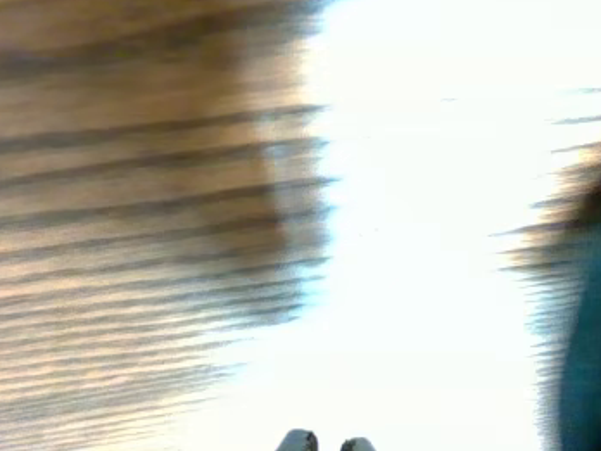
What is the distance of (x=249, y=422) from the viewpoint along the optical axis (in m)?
0.130

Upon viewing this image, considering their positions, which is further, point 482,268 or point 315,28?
point 482,268

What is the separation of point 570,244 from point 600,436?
0.209ft

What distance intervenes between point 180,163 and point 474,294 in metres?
0.058

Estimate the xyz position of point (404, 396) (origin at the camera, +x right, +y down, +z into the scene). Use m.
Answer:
(0.024, 0.040, 0.128)

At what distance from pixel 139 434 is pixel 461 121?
0.334ft

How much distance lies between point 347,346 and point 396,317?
12 millimetres

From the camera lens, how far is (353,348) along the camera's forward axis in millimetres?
110

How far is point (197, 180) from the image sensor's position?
7.5 centimetres

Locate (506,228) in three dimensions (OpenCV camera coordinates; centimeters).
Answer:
(3.3, 0.1, 8.7)

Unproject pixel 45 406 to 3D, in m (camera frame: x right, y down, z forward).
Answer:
(-0.052, 0.037, 0.116)

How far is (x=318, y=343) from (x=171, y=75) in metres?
0.061

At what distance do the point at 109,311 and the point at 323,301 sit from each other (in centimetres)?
3.6

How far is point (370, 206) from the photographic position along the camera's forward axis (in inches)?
3.20

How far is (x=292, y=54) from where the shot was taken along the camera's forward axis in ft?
0.207

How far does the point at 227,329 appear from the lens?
10.1 centimetres

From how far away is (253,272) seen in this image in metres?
0.090

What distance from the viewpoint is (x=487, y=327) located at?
0.358 ft

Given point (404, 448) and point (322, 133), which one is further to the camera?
point (404, 448)

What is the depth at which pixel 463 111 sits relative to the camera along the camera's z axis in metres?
0.071

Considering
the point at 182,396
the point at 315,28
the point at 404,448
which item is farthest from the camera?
the point at 404,448

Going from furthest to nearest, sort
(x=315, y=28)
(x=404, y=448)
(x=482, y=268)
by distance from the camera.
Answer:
(x=404, y=448) → (x=482, y=268) → (x=315, y=28)

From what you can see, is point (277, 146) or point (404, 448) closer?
point (277, 146)
